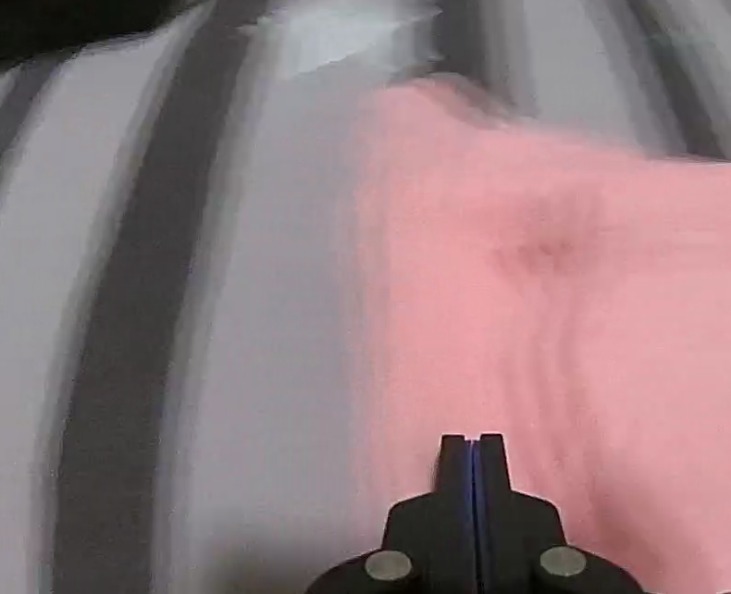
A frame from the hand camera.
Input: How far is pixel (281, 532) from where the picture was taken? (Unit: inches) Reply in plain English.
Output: About 4.8 in from the camera.
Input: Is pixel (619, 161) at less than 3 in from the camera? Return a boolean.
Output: false
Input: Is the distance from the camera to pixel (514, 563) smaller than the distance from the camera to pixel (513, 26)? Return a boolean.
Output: true
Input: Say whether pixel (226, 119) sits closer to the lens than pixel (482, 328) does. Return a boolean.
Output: false
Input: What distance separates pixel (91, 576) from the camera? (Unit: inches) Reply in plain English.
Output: Maybe 4.5 in.
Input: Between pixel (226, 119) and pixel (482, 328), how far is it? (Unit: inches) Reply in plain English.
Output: roughly 4.5 in
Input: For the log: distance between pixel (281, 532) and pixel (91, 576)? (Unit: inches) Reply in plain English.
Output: Just about 2.0 in.
